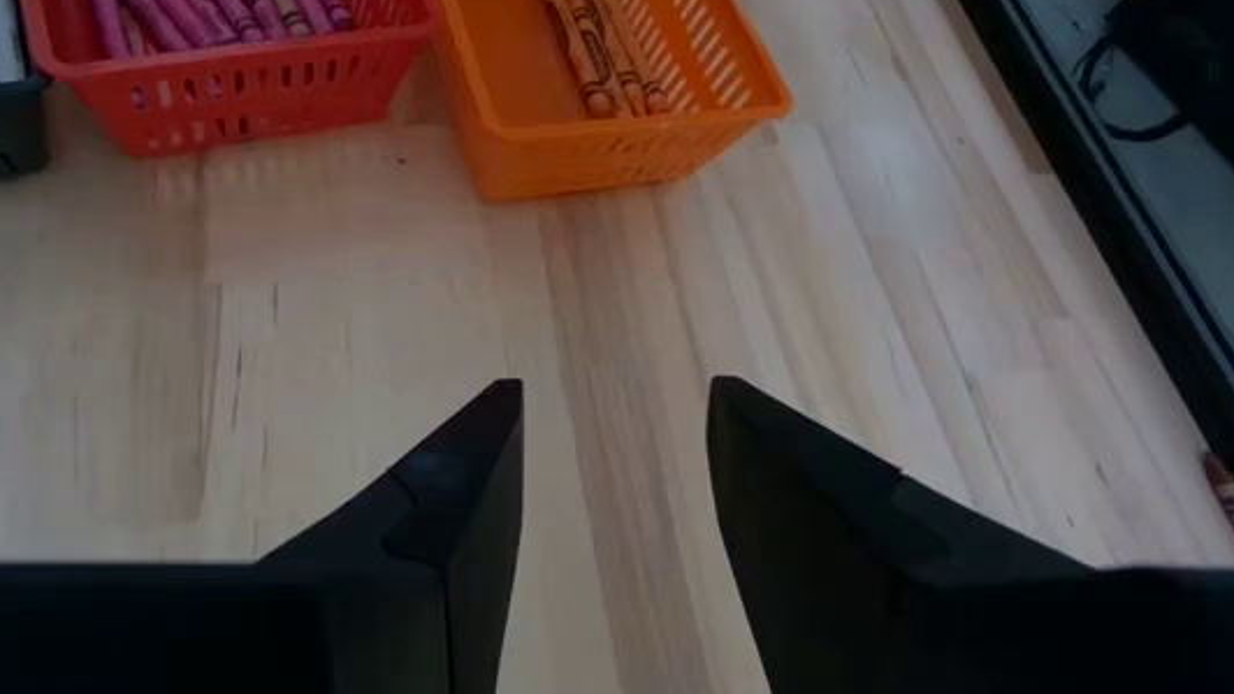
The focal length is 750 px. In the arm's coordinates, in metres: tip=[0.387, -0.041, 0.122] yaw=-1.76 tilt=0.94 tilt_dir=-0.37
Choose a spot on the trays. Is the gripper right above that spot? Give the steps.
Trays: pixel (585, 152)
Going straight down, the gripper lands at: (476, 567)
Offset right in the image ~ 0.022 m
Offset up in the image ~ 0.124 m
Image right, in the arm's axes = (cos(yaw), sin(yaw)) = (cos(-1.76), sin(-1.76)) = (-0.188, -0.982)
Image up, in the arm's axes = (-sin(yaw), cos(yaw)) = (0.982, -0.188)
Move = offset right * image right + offset up * image up = 0.022 * (-0.188, -0.982) + 0.124 * (0.982, -0.188) = (0.118, -0.045) m
Target = tip + move = (0.387, -0.041) + (0.118, -0.045) = (0.505, -0.086) m
Distance to move = sqrt(0.118**2 + (-0.045)**2) = 0.126 m
Lined up (within 0.02 m)? 0.126 >= 0.02, so no
